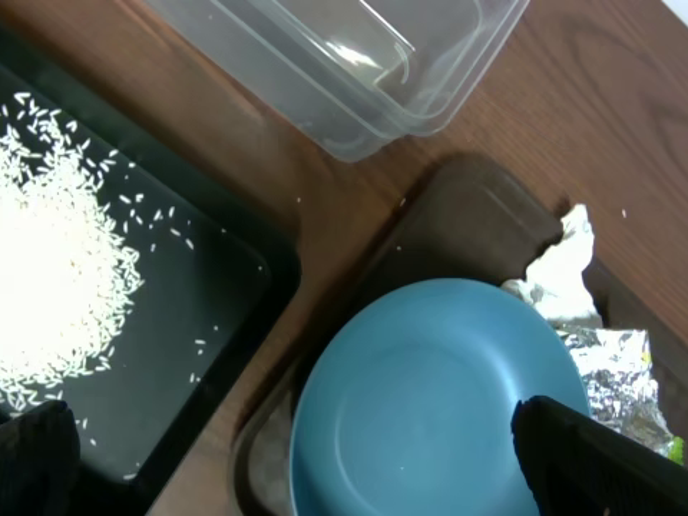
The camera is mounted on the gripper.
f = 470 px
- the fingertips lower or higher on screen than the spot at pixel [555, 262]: lower
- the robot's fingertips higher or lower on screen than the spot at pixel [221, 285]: lower
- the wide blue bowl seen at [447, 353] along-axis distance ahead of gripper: 0.191 m
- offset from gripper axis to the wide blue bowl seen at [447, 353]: right 0.108 m and down 0.129 m
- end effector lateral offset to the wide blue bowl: right 0.108 m
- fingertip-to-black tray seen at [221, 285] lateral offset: left 0.044 m
